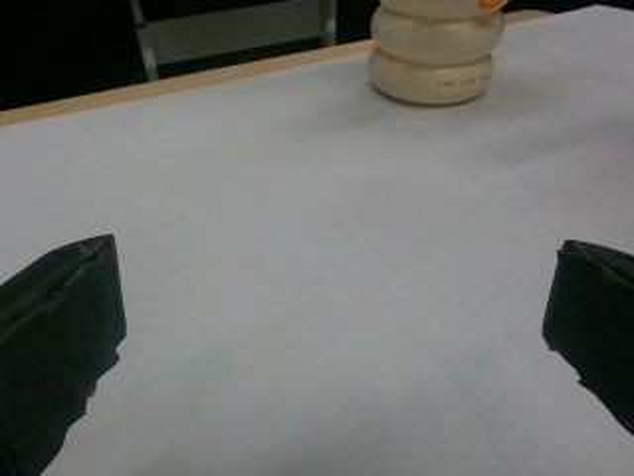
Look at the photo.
[request] What distance is the spot at pixel (228, 419) from the camera at? In cm, please. Leave out the unit.
[reply] 15.0
[request] Is the camera closer to the spot at pixel (242, 147) than to the spot at pixel (149, 268)? Write 1 for yes and 0 for no.
[reply] 0
[request] Is the spot at pixel (292, 86) set back farther from the camera than the spot at pixel (514, 304)? Write 1 for yes and 0 for no.
[reply] 1
[request] Tell me which of the spot at pixel (504, 110) and the spot at pixel (387, 348) is more distant from the lens.
[reply] spot at pixel (504, 110)
